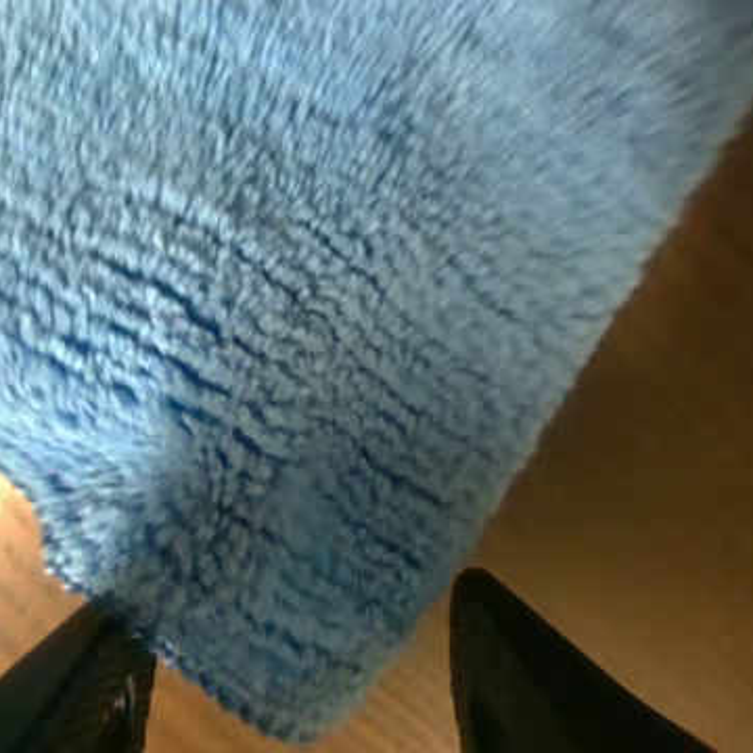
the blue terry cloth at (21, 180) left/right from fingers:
0.034 meters left
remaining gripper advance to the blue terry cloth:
0.016 meters
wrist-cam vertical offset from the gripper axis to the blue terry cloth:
0.058 meters up
